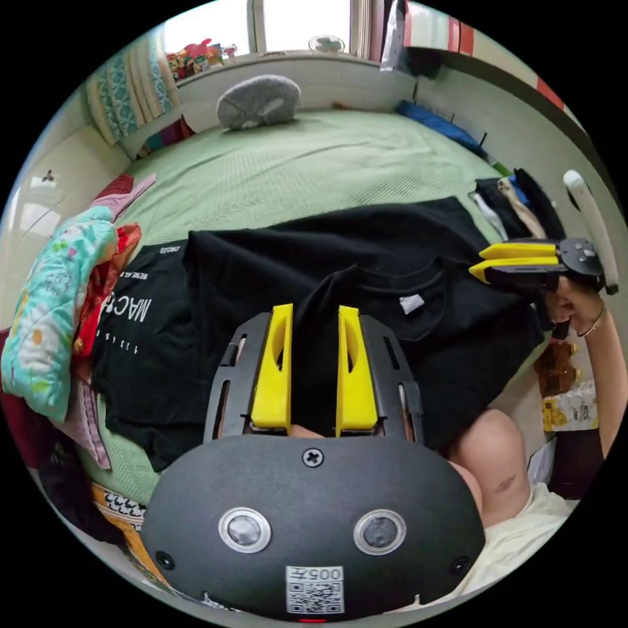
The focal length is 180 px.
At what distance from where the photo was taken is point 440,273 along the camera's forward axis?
0.25 meters

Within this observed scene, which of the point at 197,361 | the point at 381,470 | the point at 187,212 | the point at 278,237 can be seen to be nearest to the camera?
the point at 381,470

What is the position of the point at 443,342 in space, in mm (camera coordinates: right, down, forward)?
(172, 32, 211)

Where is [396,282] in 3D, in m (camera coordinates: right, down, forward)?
(0.115, -0.052, 0.243)

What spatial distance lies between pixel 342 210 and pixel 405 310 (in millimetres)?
187

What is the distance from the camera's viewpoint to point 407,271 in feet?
0.82

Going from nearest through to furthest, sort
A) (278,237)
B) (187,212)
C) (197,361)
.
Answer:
(197,361) → (278,237) → (187,212)

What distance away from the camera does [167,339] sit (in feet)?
0.66

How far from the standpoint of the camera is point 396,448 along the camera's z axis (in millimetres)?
47

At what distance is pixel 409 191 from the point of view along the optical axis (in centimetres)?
33.1

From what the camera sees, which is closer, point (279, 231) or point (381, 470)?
point (381, 470)

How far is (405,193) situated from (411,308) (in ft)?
0.95

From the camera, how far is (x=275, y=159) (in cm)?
37.8

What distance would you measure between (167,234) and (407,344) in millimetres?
498

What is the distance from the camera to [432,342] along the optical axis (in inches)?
8.37

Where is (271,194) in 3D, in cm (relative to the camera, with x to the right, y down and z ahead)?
(-8.8, -24.7, 31.0)

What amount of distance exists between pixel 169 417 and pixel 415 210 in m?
0.52

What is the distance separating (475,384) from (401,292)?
0.575 feet

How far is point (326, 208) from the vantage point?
0.961 feet

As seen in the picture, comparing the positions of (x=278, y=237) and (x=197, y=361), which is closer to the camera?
(x=197, y=361)

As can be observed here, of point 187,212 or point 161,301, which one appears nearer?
point 161,301

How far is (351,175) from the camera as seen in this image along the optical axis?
0.34 m

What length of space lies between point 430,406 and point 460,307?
0.15 m
